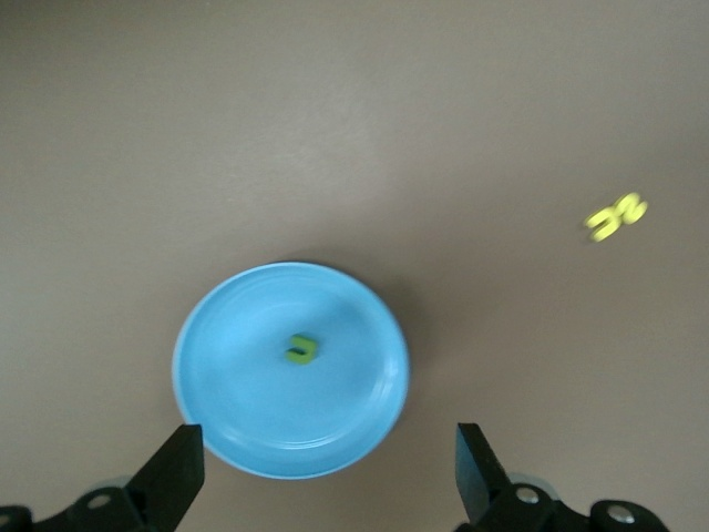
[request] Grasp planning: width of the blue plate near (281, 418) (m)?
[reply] 0.198 metres
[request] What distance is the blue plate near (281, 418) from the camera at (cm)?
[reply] 38.9 centimetres
